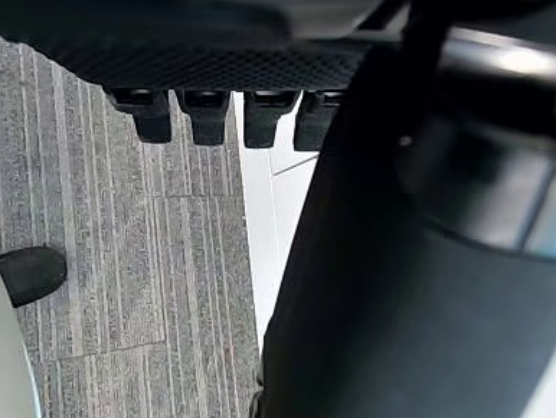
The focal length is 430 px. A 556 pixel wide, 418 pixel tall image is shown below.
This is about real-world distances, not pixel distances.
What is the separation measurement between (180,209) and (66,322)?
0.721ft

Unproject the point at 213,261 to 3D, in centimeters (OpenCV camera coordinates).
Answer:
(-9.8, 8.0, 64.8)

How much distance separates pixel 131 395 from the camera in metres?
0.56

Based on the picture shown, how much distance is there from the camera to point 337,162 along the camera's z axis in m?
0.05

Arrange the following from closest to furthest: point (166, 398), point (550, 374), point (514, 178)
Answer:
point (514, 178)
point (550, 374)
point (166, 398)

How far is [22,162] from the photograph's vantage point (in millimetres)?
532

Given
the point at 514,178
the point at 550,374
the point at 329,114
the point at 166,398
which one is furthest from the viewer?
the point at 166,398

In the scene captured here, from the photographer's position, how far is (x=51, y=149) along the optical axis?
55.2 cm

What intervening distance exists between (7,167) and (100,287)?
0.20 metres

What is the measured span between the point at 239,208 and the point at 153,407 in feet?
1.03

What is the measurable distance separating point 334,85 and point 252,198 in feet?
1.89

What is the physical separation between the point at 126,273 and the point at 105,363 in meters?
0.12

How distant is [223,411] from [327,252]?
2.141ft

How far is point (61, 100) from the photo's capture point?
0.57 metres

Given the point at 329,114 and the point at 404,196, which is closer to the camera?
the point at 404,196

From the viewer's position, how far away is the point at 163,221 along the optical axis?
61.7cm

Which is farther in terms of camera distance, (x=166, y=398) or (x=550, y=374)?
(x=166, y=398)

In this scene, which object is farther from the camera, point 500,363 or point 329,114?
point 329,114

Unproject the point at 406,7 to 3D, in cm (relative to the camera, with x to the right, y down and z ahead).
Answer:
(1.4, -2.1, 4.8)

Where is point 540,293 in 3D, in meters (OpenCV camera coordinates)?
(0.025, 0.008, 0.045)

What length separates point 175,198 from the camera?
629 mm

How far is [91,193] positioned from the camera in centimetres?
57.1

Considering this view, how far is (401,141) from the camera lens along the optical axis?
42mm
